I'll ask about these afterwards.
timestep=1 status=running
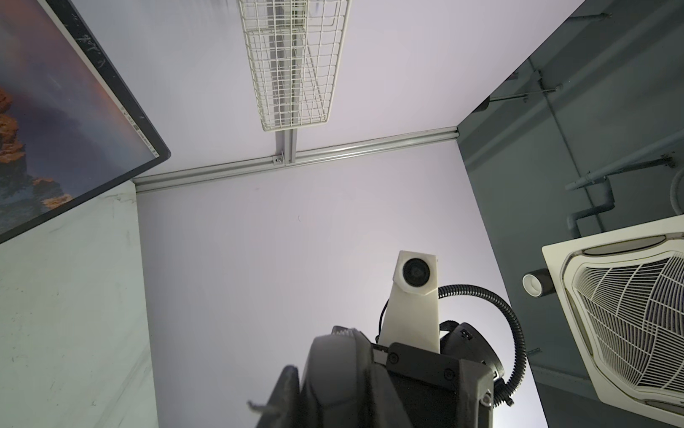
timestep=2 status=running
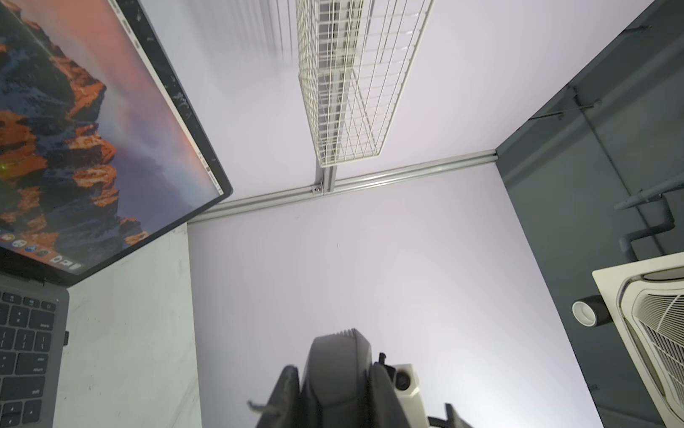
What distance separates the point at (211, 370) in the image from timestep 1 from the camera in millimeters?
659
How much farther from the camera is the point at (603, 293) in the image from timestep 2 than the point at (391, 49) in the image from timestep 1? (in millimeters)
1230
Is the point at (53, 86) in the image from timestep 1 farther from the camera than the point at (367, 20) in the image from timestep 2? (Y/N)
N
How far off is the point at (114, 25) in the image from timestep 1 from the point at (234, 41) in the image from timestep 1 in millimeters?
150
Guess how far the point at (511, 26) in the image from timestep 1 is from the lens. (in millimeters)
568
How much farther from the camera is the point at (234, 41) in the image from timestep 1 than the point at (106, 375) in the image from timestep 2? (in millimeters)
90
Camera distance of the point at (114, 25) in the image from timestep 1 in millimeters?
369
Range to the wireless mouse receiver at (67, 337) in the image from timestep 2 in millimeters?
296
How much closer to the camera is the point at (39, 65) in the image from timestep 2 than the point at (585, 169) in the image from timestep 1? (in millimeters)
2129
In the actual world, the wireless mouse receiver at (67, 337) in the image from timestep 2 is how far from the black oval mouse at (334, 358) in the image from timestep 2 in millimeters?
368
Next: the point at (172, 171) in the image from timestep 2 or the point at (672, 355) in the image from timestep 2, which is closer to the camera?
point at (172, 171) in the image from timestep 2
